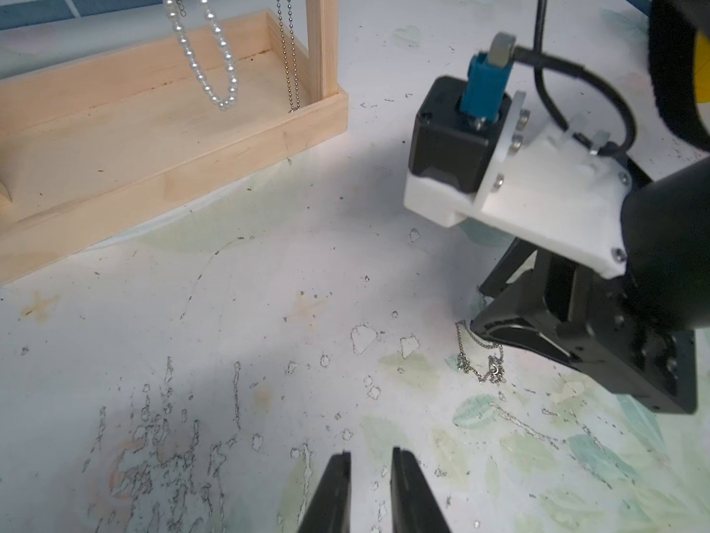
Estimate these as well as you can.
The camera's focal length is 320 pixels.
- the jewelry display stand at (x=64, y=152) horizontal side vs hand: Left
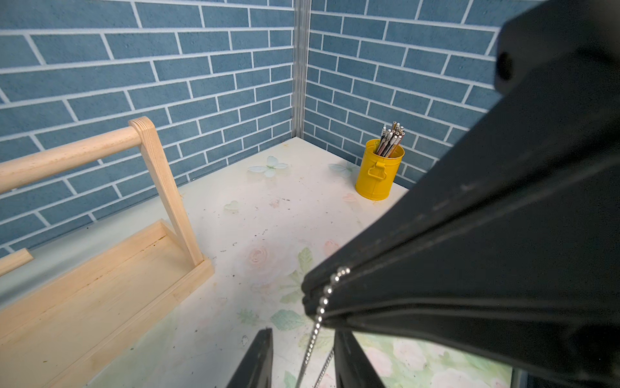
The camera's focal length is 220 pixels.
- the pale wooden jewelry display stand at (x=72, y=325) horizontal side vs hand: Left
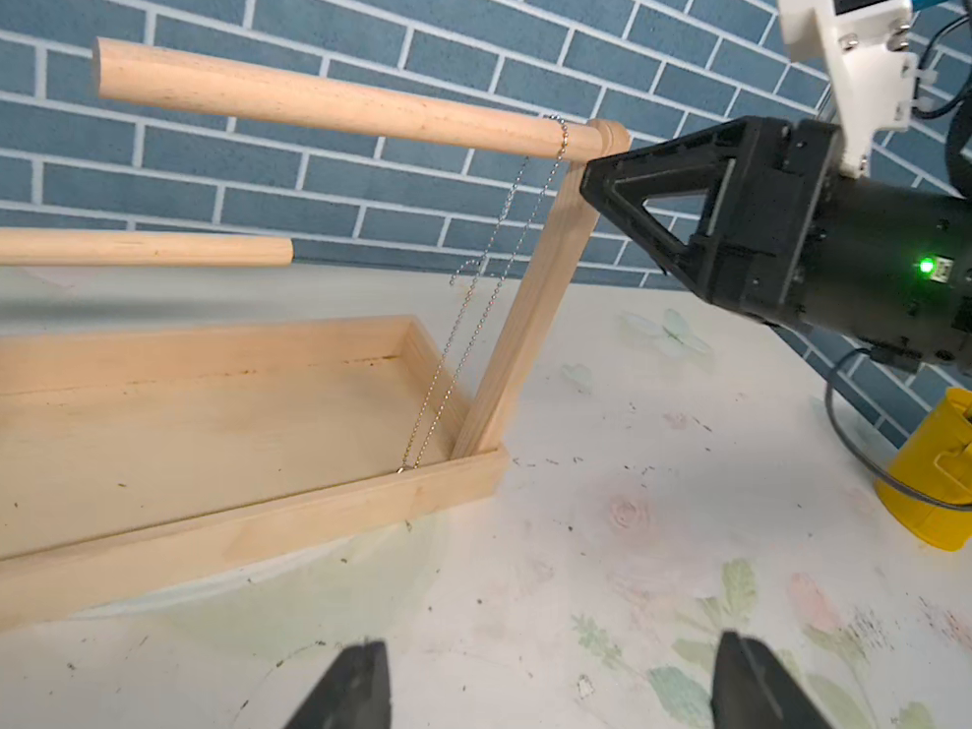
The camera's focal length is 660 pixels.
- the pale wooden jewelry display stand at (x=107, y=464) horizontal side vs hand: Left
